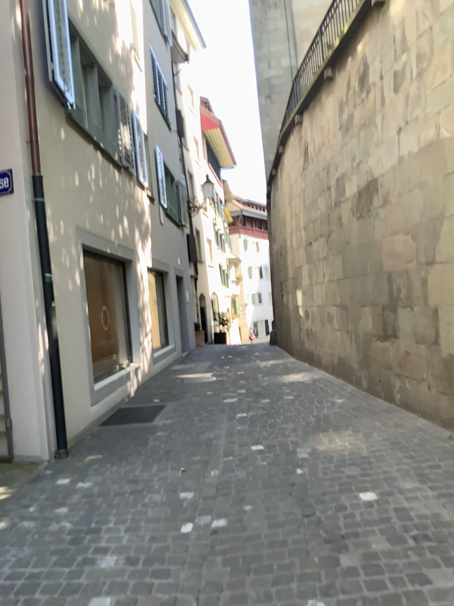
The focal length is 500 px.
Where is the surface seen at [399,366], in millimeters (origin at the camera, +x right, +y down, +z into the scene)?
(1680, 642, 4926)

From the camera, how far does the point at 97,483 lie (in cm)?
373

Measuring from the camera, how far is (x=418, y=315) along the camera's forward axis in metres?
4.50

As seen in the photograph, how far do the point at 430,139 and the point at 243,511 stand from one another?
3211 millimetres

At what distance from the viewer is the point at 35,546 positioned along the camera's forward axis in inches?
109

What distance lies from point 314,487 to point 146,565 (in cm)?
123

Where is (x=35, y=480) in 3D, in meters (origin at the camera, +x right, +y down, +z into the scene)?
(-1.49, 1.38, 3.89)

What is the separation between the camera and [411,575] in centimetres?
220

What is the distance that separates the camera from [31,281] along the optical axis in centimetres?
441

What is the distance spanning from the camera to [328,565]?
2348 millimetres

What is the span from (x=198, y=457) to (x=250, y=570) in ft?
5.91

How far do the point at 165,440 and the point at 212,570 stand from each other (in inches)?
92.7

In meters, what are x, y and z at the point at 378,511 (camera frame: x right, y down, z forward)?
(0.84, 1.18, 2.83)

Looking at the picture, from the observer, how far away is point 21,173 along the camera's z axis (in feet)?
14.5

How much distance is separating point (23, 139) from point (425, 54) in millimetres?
3522

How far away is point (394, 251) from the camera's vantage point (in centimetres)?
480

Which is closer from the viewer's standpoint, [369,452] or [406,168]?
[369,452]

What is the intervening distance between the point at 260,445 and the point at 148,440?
112cm

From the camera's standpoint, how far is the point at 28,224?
4.43 meters
